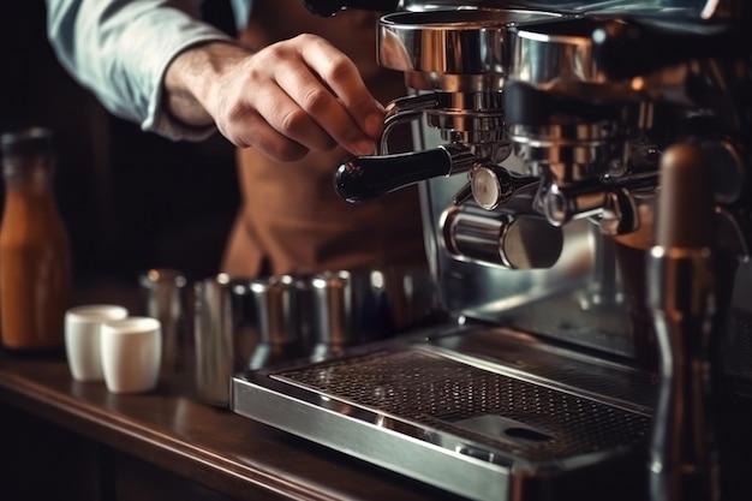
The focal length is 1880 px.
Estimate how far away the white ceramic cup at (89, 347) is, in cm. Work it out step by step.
Endpoints: (94, 304), (94, 381)
Real size ~ 5.6 cm
Size in the image = 381 - 304 = 77 px
Depth = focal length * real size / size in the image = 1880 * 5.6 / 77 = 136.7 cm
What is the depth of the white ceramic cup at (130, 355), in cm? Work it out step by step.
Endpoints: (129, 317), (129, 393)
Real size ~ 5.5 cm
Size in the image = 393 - 317 = 76 px
Depth = focal length * real size / size in the image = 1880 * 5.5 / 76 = 136.1 cm
